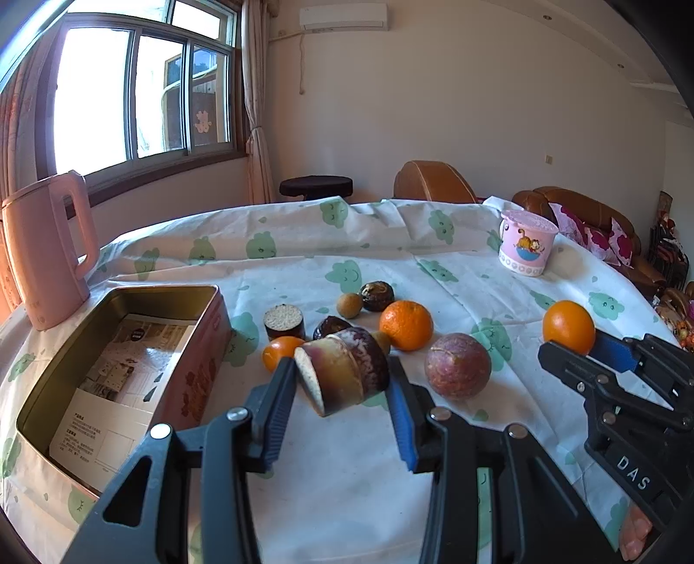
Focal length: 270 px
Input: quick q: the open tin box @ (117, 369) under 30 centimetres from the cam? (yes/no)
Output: Yes
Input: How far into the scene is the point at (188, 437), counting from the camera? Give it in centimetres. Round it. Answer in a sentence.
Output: In camera coordinates, the point at (188, 437) has a depth of 7 centimetres.
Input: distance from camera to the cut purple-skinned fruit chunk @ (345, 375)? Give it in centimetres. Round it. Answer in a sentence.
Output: From the lens, the cut purple-skinned fruit chunk @ (345, 375) is about 10 centimetres away.
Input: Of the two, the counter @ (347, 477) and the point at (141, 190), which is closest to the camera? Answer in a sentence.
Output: Between the counter @ (347, 477) and the point at (141, 190), the lens is nearest to the counter @ (347, 477).
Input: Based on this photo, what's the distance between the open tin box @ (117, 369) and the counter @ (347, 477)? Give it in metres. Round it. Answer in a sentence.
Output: The Euclidean distance from the open tin box @ (117, 369) to the counter @ (347, 477) measures 0.22 metres.
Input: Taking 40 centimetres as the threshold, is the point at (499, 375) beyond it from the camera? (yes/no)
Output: No
